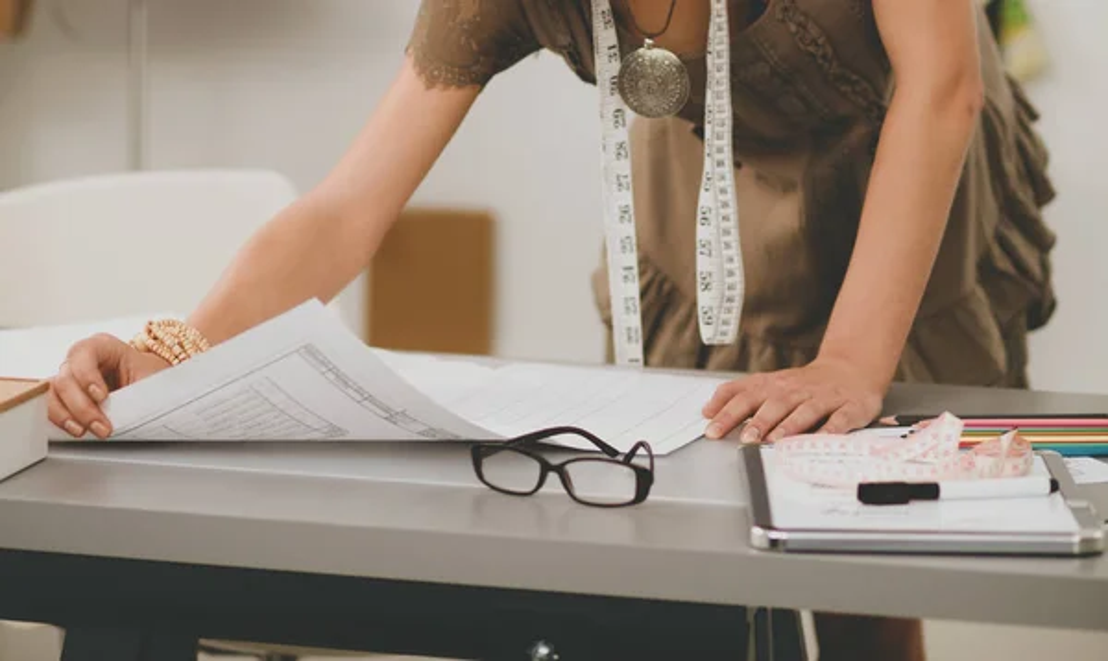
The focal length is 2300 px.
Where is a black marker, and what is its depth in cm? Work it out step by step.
Location: (955, 490)
Edges: (859, 493), (1057, 486)
Apparent size = √((1057 - 859)² + (493 - 486)²) = 198 px
True size ≈ 14.4 cm
Depth = focal length × true size / apparent size = 2300 × 14.4 / 198 = 167.3 cm
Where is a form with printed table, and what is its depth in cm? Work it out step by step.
Location: (390, 396)
Edges: (52, 434), (706, 401)
Apparent size = √((706 - 52)² + (434 - 401)²) = 655 px
True size ≈ 53.2 cm
Depth = focal length × true size / apparent size = 2300 × 53.2 / 655 = 186.8 cm
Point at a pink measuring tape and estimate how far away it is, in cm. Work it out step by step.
Location: (902, 456)
Edges: (776, 456), (1031, 453)
Apparent size = √((1031 - 776)² + (456 - 453)²) = 255 px
True size ≈ 19.6 cm
Depth = focal length × true size / apparent size = 2300 × 19.6 / 255 = 176.8 cm
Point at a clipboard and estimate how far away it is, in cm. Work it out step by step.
Location: (916, 519)
Edges: (750, 508), (1101, 527)
Apparent size = √((1101 - 750)² + (527 - 508)²) = 352 px
True size ≈ 24.8 cm
Depth = focal length × true size / apparent size = 2300 × 24.8 / 352 = 162.0 cm
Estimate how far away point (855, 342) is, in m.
2.132
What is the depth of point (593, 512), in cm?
171.1
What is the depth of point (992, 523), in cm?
161.9
